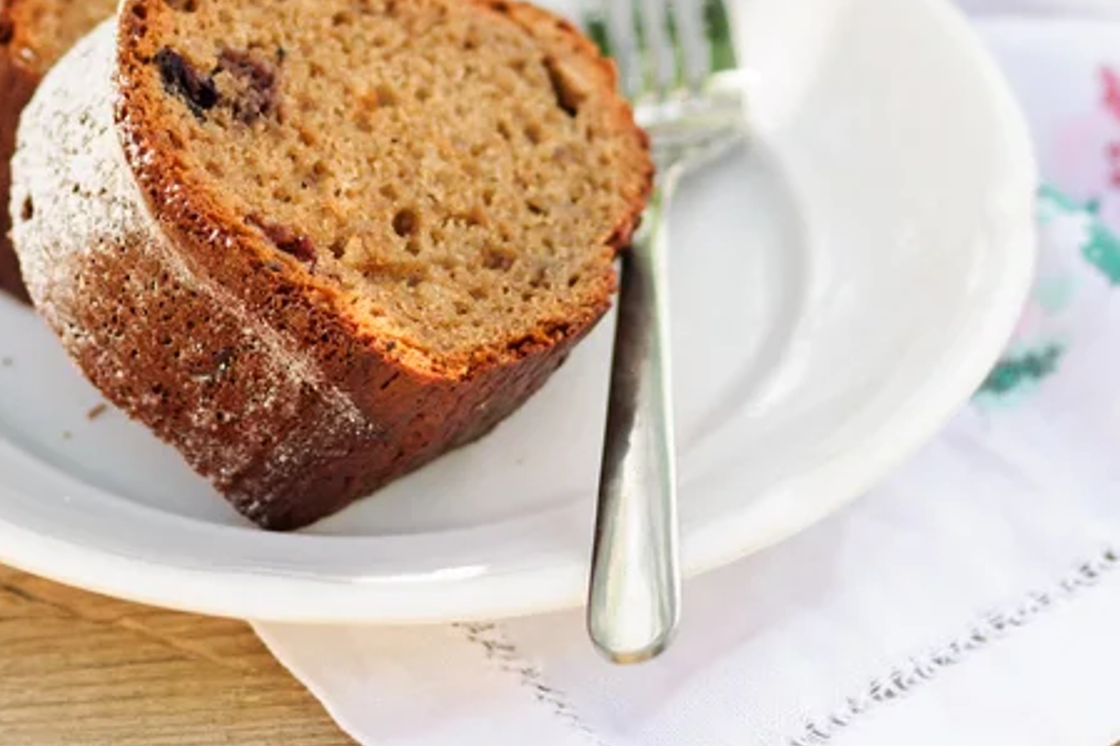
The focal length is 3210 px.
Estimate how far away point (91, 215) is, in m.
0.451
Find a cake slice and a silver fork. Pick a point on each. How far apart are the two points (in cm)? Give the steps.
Cake slice: pixel (323, 210), depth: about 45.6 cm
Silver fork: pixel (642, 395), depth: about 45.2 cm
Gap in the image plane: about 5.2 cm
Depth gap = 45.6 - 45.2 = 0.4 cm
Straight-line distance = sqrt(gap in the image plane^2 + depth gap^2) = sqrt(5.2^2 + 0.4^2) = 5.2 cm
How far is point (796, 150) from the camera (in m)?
0.522
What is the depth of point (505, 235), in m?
0.468
